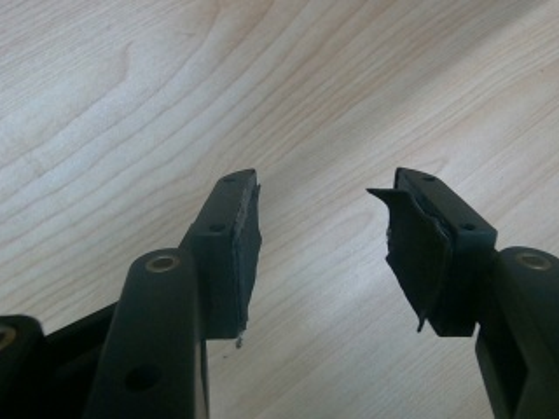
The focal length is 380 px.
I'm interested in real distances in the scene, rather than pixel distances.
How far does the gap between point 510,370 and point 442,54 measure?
174 mm

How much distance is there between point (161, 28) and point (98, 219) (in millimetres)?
95

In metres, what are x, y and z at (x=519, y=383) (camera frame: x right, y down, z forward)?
(0.042, 0.031, 0.064)

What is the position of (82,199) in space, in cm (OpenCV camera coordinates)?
(-8.9, -0.4, 17.7)

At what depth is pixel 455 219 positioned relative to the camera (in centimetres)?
8.2

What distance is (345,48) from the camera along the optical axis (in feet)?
0.62

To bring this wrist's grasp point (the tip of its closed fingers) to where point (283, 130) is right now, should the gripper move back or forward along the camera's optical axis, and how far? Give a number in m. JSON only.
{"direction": "forward", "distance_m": 0.078}

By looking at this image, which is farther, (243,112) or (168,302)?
(243,112)

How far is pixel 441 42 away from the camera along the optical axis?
19.4 cm

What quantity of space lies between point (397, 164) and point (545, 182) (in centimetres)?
8.4

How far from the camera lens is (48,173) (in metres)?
0.18

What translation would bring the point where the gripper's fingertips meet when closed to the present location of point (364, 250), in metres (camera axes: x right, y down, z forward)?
(0.031, 0.025, 0.078)

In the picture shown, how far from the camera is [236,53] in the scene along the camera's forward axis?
0.609ft

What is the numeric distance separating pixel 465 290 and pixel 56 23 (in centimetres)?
20.3

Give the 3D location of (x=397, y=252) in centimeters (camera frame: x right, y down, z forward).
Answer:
(3.5, 1.3, 11.2)

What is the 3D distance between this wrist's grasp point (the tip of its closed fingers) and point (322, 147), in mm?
84

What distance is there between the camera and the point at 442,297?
0.270ft

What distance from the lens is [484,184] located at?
0.19m

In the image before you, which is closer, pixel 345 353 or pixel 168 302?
pixel 168 302

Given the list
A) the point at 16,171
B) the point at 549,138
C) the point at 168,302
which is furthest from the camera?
the point at 549,138

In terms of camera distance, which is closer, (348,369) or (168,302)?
(168,302)

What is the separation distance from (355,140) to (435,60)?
0.06 metres

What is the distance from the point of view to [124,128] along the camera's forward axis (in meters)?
0.18

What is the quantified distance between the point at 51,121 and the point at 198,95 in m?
0.07

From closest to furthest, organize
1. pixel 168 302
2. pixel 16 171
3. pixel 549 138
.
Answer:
pixel 168 302 → pixel 16 171 → pixel 549 138

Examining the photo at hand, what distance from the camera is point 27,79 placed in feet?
0.58

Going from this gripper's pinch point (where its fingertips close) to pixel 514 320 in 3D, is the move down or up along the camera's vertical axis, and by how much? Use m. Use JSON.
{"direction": "down", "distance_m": 0.024}
